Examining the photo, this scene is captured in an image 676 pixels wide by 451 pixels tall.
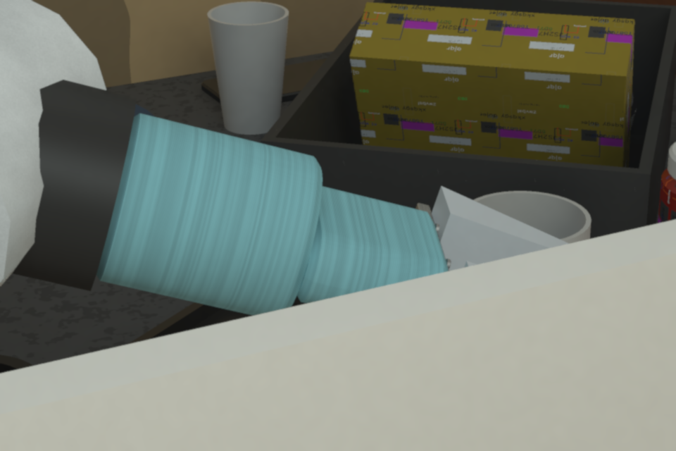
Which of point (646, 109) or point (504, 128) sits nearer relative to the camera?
point (504, 128)

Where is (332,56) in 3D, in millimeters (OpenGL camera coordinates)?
(-4, 132, -1209)

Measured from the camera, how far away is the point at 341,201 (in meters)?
0.651

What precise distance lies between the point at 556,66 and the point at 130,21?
0.530 meters

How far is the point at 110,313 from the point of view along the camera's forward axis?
3.539ft

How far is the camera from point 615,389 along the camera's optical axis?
1.565ft

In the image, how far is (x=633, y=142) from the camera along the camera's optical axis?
1353mm

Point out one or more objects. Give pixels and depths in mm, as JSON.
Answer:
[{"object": "box", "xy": [495, 82], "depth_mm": 1125}]

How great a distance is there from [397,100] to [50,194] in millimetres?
604

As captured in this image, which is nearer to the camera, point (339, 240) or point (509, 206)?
point (339, 240)

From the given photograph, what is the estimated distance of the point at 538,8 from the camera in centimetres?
134.6

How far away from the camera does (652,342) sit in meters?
0.476

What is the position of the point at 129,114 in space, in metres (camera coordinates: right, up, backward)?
(-0.081, 0.043, -0.604)

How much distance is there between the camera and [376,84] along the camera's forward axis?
1155mm

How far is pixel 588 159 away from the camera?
3.824 feet

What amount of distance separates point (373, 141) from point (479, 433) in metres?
0.756

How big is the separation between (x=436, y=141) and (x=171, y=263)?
0.605 metres

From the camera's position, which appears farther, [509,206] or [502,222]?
[509,206]
